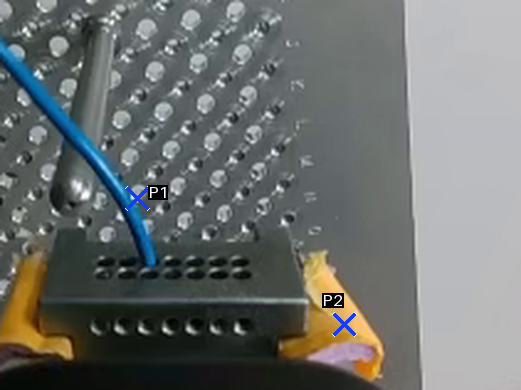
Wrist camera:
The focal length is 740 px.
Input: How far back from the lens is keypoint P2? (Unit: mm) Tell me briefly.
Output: It's about 128 millimetres away.
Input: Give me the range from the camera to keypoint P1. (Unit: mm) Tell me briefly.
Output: Somewhere near 363 millimetres.
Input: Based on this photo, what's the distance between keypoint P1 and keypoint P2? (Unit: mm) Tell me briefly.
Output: 247 millimetres or so.
